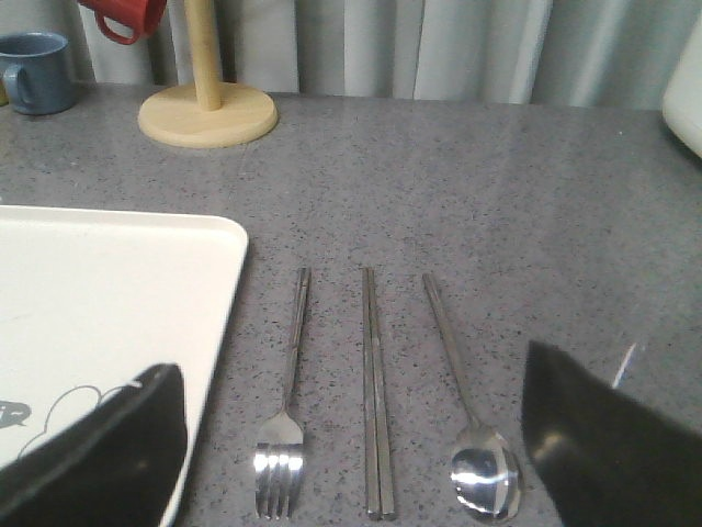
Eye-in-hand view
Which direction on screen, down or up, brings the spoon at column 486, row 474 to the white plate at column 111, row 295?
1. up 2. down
1
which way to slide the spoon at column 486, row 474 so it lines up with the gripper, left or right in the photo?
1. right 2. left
2
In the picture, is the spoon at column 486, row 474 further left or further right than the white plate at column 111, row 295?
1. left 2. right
2
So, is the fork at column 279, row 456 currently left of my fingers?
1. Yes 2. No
1
